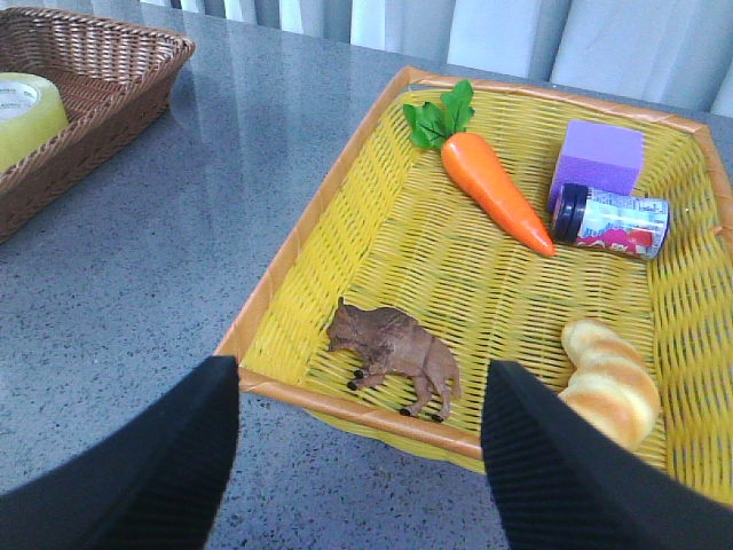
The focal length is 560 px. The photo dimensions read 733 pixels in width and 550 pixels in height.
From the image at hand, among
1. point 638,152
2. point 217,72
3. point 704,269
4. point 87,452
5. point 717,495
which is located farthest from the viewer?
point 217,72

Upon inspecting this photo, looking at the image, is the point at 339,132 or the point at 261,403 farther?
the point at 339,132

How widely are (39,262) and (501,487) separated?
416 millimetres

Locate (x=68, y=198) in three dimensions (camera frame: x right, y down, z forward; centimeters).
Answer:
(-24.8, -5.3, 47.9)

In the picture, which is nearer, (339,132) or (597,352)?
(597,352)

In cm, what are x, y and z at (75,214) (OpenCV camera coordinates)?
(-23.5, -3.8, 46.4)

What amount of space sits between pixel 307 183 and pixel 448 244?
14.7 centimetres

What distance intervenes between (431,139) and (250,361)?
12.35 inches

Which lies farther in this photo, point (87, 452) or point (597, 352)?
point (597, 352)

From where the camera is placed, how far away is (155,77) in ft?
1.74

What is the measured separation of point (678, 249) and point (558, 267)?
0.287ft

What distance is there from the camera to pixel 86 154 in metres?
0.49

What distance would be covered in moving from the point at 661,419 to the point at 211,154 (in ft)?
1.41

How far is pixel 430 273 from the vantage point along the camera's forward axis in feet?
1.42

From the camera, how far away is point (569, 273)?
17.34 inches

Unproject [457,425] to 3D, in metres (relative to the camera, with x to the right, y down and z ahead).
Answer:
(0.055, 0.095, 0.330)

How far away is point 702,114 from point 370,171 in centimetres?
43.6

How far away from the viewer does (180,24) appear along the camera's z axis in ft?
2.48

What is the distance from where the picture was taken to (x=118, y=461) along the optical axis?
7.4cm

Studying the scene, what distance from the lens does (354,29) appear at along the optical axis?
735mm

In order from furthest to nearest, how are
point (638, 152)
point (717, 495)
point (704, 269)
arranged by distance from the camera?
point (638, 152)
point (704, 269)
point (717, 495)

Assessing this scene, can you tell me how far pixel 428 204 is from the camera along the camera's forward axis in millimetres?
493

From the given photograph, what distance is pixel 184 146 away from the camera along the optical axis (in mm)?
547
